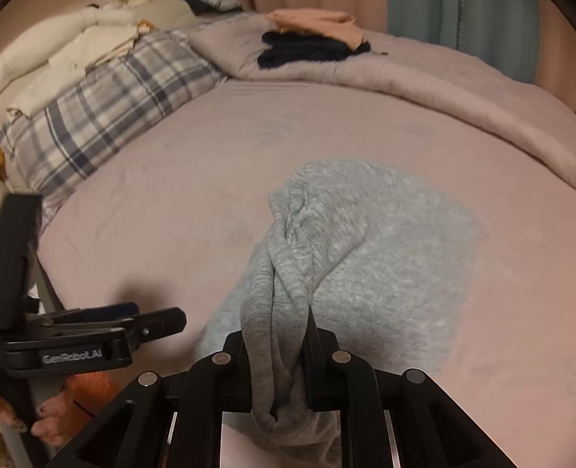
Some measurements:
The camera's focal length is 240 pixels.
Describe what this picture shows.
A black gripper is at a light grey piece of fabric lying on a pinkish bed or sofa surface, with a plaid pillow at the upper left and folded orange and black cloths at the back.
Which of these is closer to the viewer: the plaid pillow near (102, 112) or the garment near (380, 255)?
the garment
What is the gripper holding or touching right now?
The black gripper appears to be gripping a piece of light grey fabric.
